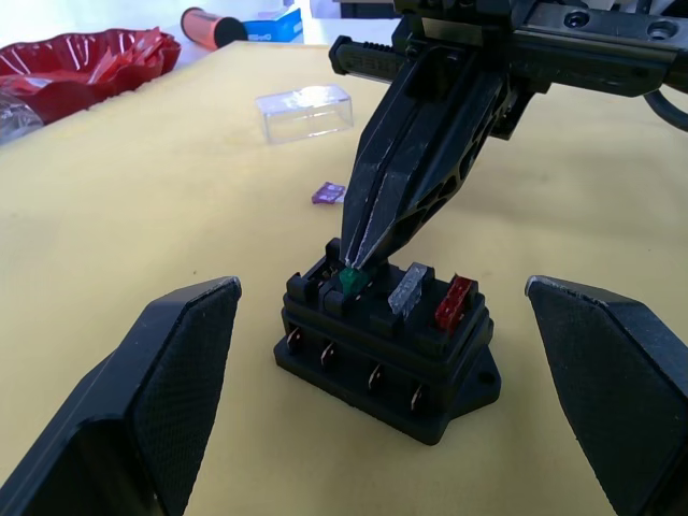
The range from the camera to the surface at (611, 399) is 0.07m.
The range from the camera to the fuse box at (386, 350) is 0.13m.
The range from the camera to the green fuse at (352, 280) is 0.13m.
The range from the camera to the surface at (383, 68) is 0.16m.
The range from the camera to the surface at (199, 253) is 0.21m.
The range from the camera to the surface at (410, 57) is 0.14m.
